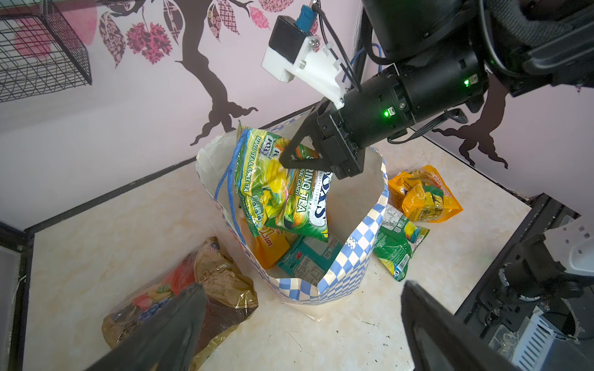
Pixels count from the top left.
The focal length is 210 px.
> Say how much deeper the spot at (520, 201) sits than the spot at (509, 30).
approx. 45.6 cm
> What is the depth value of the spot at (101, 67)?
approx. 45.1 cm
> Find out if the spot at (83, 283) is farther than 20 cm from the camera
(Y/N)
Y
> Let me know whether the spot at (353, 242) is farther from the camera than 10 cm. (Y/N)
Y
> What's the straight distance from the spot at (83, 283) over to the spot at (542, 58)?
approx. 75.4 cm
